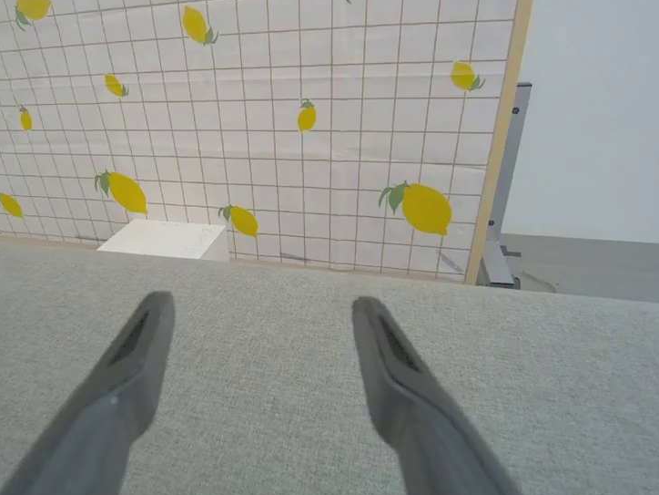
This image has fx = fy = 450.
Depth estimate for pixel x=113, y=384, please. A rough figure will do. Tell me briefly. Answer: Pixel x=113, y=384 is at a depth of 7 cm.
Can you measure pixel x=266, y=343 to pixel x=190, y=217? A rough figure will do. Tell me briefly. Answer: The segment joining pixel x=266, y=343 and pixel x=190, y=217 has a length of 69 cm.
So which is further, pixel x=190, y=217 or pixel x=266, y=343? Tell me briefly. Answer: For pixel x=190, y=217 versus pixel x=266, y=343, the deeper object is pixel x=190, y=217.
What is the depth value of pixel x=428, y=63? A rough figure will do. Tell me briefly. Answer: Relative to the camera, pixel x=428, y=63 sits at a depth of 69 cm.
Let me know the depth of pixel x=492, y=125. A rough figure will do. Tell me briefly. Answer: Seen from the camera, pixel x=492, y=125 lies at a depth of 72 cm.
